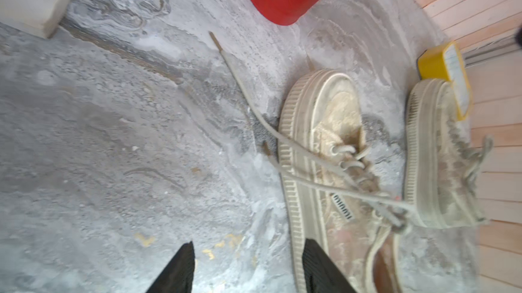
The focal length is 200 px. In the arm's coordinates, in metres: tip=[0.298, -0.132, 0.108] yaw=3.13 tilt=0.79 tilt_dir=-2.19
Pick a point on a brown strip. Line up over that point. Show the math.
Brown strip: pixel (384, 265)
Spot straight below the gripper: (196, 212)
Gap right in the picture ~ 0.147 m
Gap up in the picture ~ -0.043 m
Picture right, in the arm's axes = (cos(yaw), sin(yaw)) = (cos(3.13), sin(3.13)) = (-1.000, 0.012)
Picture up, in the arm's axes = (-sin(yaw), cos(yaw)) = (-0.012, -1.000)
Move = gap right * picture right + gap up * picture up = 0.147 * (-1.000, 0.012) + (-0.043) * (-0.012, -1.000) = (-0.146, 0.045) m
Goal = tip + move = (0.298, -0.132) + (-0.146, 0.045) = (0.152, -0.087) m
Distance to move = sqrt((-0.146)**2 + 0.045**2) = 0.153 m
Lined up before the move (within 0.02 m)? 0.153 >= 0.02, so no
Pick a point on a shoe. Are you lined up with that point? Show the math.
Shoe: pixel (318, 150)
Spot straight below the gripper: (196, 212)
Gap right in the picture ~ 0.101 m
Gap up in the picture ~ 0.050 m
Picture right, in the arm's axes = (cos(yaw), sin(yaw)) = (cos(3.13), sin(3.13)) = (-1.000, 0.012)
Picture up, in the arm's axes = (-sin(yaw), cos(yaw)) = (-0.012, -1.000)
Move = gap right * picture right + gap up * picture up = 0.101 * (-1.000, 0.012) + 0.050 * (-0.012, -1.000) = (-0.102, -0.049) m
Goal = tip + move = (0.298, -0.132) + (-0.102, -0.049) = (0.196, -0.181) m
Distance to move = sqrt((-0.102)**2 + (-0.049)**2) = 0.113 m
Lined up (within 0.02 m)? 0.113 >= 0.02, so no
